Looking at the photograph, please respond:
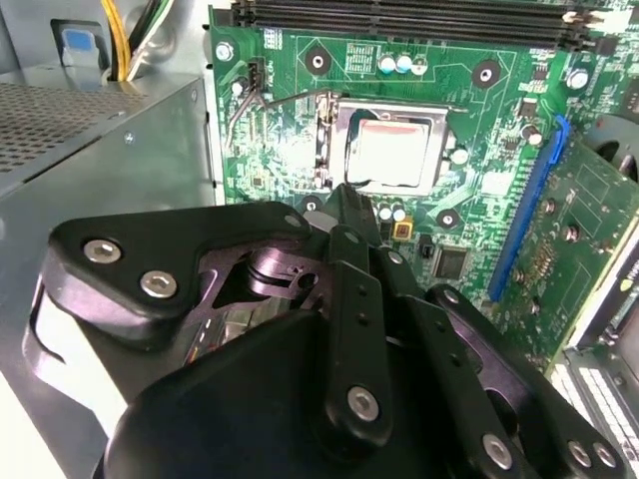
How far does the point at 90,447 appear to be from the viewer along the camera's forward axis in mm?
134

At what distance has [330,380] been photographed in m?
0.065

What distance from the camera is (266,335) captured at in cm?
7.8

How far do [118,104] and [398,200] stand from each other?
0.455 ft

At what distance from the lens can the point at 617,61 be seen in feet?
0.541

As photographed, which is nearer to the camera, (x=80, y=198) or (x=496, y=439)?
(x=496, y=439)

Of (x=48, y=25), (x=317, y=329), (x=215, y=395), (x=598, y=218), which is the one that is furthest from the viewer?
(x=48, y=25)

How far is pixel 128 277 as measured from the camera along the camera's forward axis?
0.069m

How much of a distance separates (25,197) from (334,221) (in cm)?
8.9

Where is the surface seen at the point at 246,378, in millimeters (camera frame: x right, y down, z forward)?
(-12, 24, 67)

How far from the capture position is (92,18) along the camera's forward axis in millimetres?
188

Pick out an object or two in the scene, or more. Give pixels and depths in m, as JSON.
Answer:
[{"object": "cpu", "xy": [390, 152], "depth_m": 0.192}, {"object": "metal power supply box", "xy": [101, 150], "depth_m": 0.123}]

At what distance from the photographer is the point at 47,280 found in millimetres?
69

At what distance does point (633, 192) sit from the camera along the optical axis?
0.130 metres

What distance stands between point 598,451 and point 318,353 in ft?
0.205

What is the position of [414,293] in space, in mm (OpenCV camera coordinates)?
(28, 16, 113)

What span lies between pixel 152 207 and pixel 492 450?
5.69 inches

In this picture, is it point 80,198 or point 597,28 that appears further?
point 597,28
